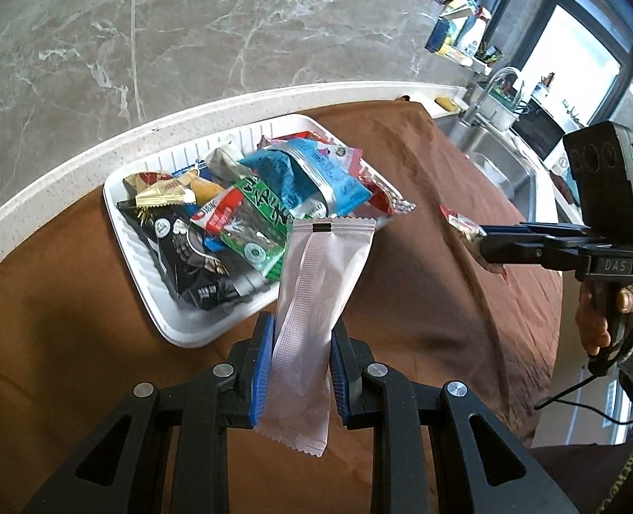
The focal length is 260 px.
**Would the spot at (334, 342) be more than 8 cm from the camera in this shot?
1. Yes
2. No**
1.

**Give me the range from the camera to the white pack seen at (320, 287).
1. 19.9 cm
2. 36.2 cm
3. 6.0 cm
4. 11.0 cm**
4.

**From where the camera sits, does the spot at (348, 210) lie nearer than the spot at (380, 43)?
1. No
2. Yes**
2.

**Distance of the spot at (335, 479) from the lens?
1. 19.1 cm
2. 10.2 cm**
1.

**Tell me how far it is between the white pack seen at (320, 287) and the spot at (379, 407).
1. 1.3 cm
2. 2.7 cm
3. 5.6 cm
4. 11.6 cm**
3.

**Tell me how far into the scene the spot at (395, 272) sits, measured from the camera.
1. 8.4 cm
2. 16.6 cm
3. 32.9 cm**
3.

